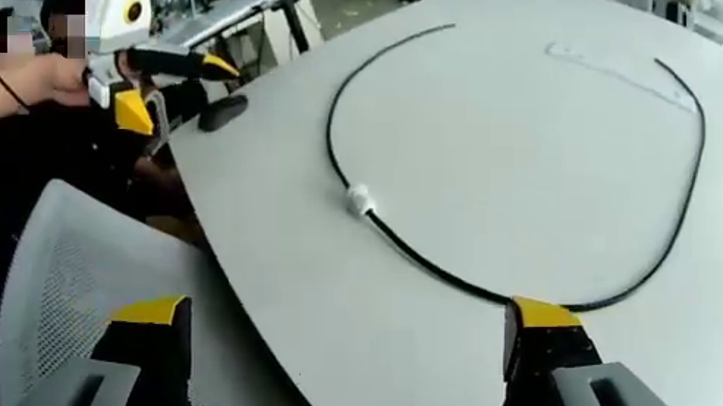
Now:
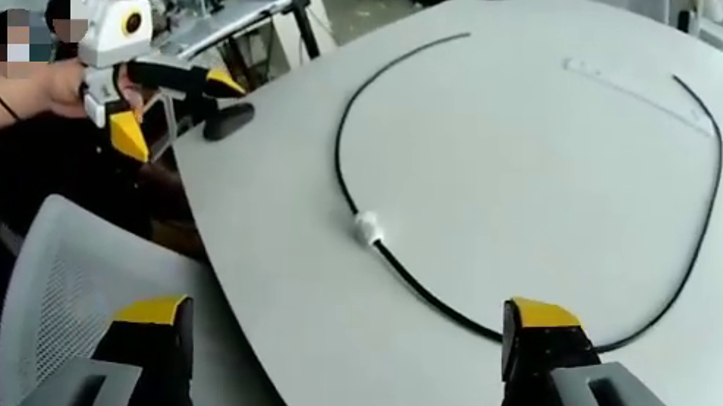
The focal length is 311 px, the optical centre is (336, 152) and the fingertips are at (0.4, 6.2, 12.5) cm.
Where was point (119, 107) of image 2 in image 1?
[124, 87]
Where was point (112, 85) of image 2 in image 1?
[115, 69]
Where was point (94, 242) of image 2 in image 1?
[95, 228]
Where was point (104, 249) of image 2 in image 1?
[105, 235]
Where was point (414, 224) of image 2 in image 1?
[404, 202]
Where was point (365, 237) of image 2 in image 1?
[358, 208]
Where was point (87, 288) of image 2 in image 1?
[87, 278]
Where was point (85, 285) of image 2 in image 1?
[85, 275]
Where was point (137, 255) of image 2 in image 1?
[137, 241]
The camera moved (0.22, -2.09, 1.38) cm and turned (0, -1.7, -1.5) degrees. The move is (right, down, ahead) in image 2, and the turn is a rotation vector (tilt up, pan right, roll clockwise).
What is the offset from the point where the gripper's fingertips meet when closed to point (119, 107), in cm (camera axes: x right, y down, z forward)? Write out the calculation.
Same point in image 1: (124, 87)
Lens distortion: too large to triangulate
Depth by eye ≈ 21.1 cm
Right of the camera ≈ -18.1 cm
Down from the camera ≈ -3.7 cm
From the fingertips = (right, down, depth) − fingertips = (-18.1, -3.7, 21.1) − (0.4, 6.2, 12.5) = (-18.5, -9.9, 8.6) cm
If I closed now, would that point be between the fingertips? no
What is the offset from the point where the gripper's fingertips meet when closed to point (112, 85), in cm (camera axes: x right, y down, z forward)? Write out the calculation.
Same point in image 1: (115, 69)
Lens distortion: too large to triangulate
Depth by eye ≈ 22.5 cm
Right of the camera ≈ -20.5 cm
Down from the camera ≈ -6.1 cm
From the fingertips = (right, down, depth) − fingertips = (-20.5, -6.1, 22.5) − (0.4, 6.2, 12.5) = (-20.9, -12.3, 10.0) cm
If I closed now, would that point be between the fingertips? no
